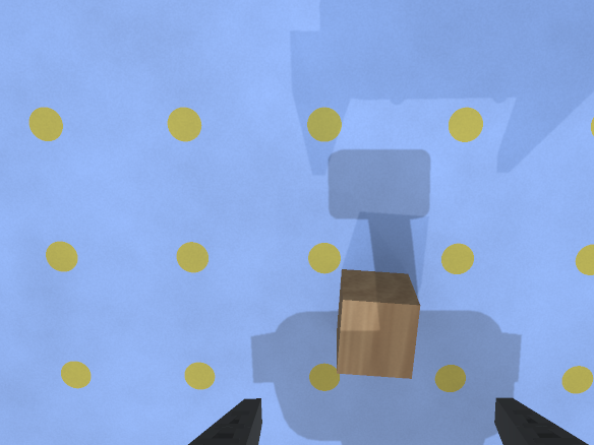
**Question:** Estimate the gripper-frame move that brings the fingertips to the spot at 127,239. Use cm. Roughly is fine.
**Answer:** 9 cm left; 3 cm up; 7 cm forward.

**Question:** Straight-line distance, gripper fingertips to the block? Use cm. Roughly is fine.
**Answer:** About 4 cm.

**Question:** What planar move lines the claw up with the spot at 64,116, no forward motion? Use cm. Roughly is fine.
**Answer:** 11 cm left; 7 cm up.

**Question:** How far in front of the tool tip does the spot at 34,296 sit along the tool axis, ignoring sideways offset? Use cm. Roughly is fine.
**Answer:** About 7 cm.

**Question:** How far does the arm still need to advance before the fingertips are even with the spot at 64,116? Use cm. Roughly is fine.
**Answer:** About 7 cm.

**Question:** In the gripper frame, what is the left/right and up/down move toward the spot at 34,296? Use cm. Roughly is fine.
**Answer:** 13 cm left; 0 cm up.

